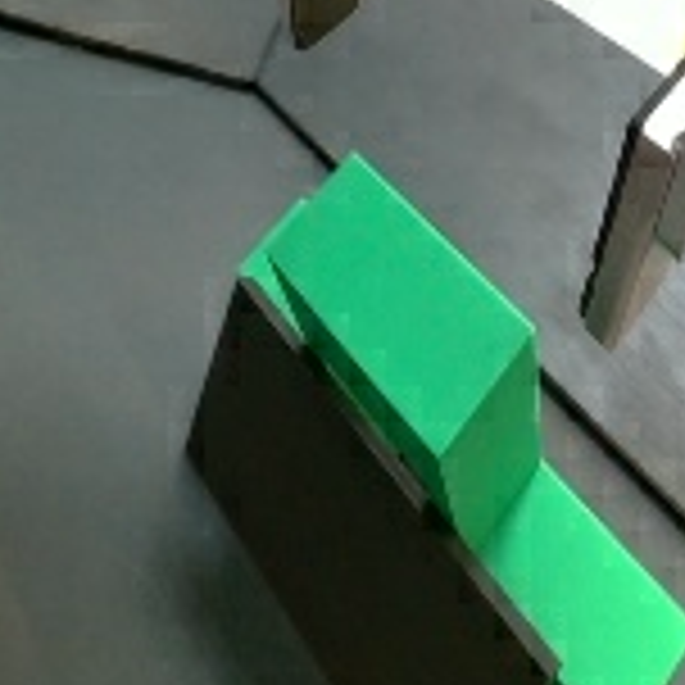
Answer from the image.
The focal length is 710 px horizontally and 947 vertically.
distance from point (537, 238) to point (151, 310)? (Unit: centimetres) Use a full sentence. The distance from point (537, 238) to point (151, 310) is 25.1 centimetres.
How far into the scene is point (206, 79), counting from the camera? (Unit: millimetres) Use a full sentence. Seen from the camera, point (206, 79) lies at a depth of 521 millimetres.
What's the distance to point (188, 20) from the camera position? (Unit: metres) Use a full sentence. The depth of point (188, 20) is 0.496 metres.
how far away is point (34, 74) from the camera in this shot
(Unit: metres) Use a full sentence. Point (34, 74) sits 0.386 metres from the camera.
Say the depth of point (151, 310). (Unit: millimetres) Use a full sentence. Point (151, 310) has a depth from the camera of 279 millimetres.
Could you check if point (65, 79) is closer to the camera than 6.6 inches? No.
